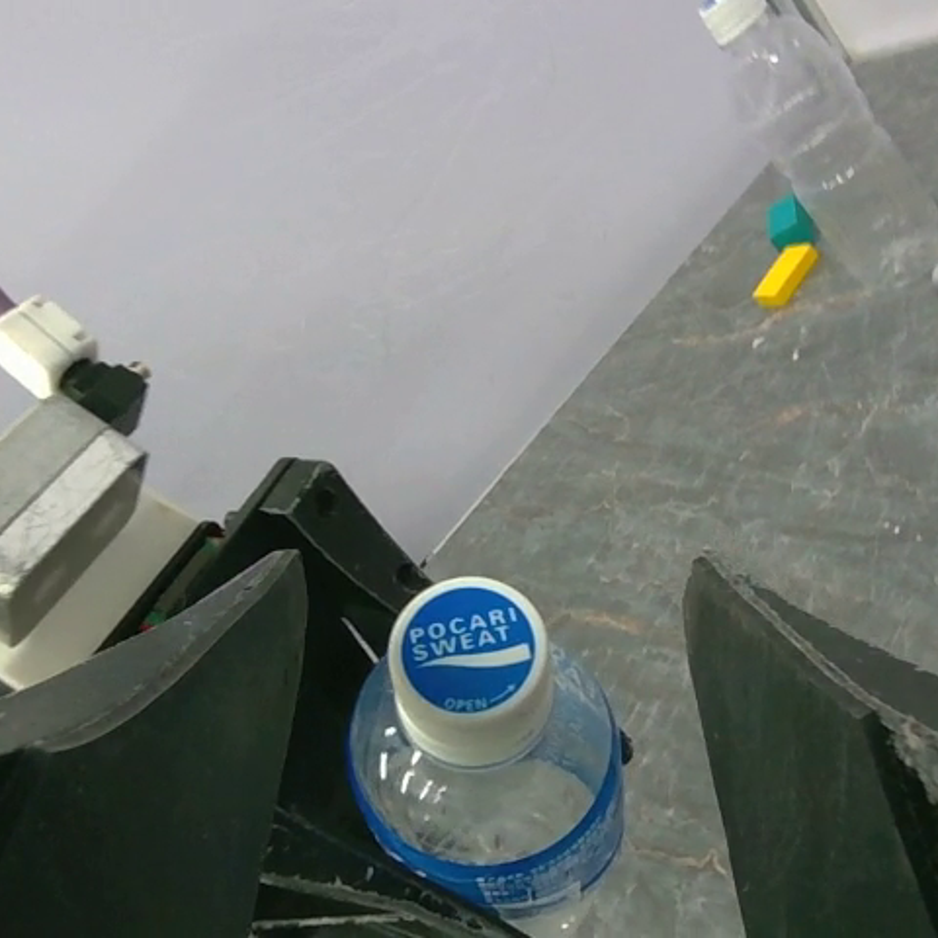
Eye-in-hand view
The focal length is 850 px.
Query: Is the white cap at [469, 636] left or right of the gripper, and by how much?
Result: Seen from the wrist camera, the white cap at [469, 636] is offset from the fingertips by 0.004 m to the left.
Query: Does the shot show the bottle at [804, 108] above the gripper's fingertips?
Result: Yes.
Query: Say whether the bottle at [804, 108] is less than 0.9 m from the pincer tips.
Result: Yes
